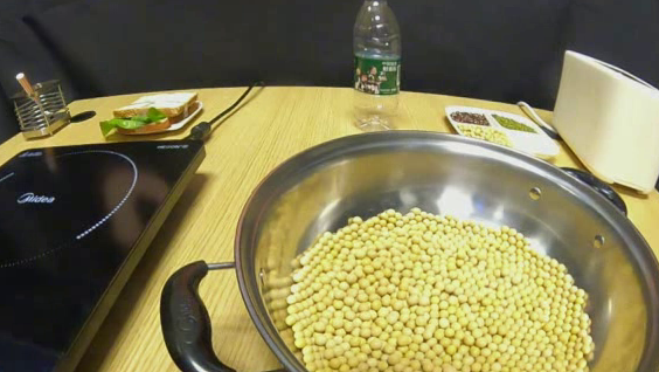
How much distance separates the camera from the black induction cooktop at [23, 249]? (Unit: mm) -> The camera is 190 millimetres from the black induction cooktop at [23, 249].
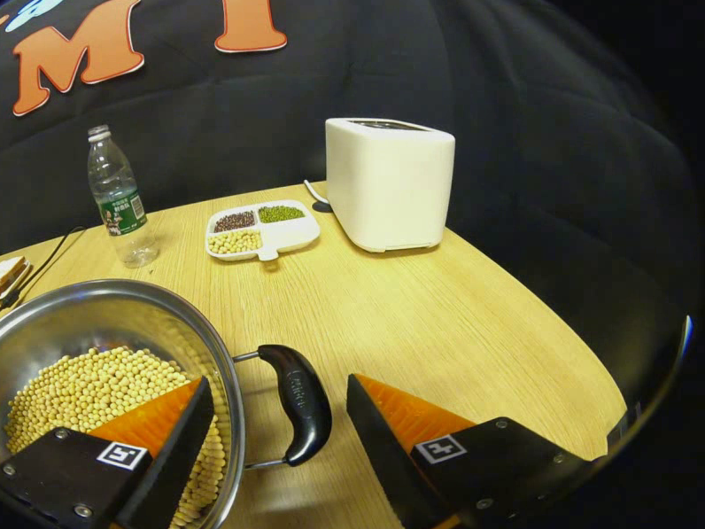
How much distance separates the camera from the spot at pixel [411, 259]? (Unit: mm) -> The camera is 326 millimetres from the spot at pixel [411, 259].
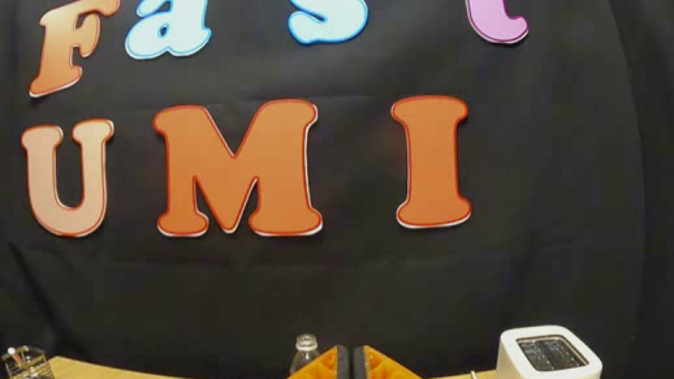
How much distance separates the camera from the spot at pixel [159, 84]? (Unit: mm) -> The camera is 826 millimetres from the spot at pixel [159, 84].
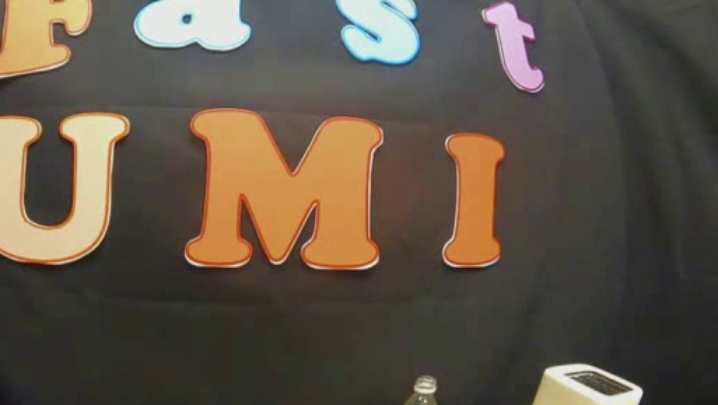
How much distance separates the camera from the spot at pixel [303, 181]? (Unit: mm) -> The camera is 768 millimetres from the spot at pixel [303, 181].
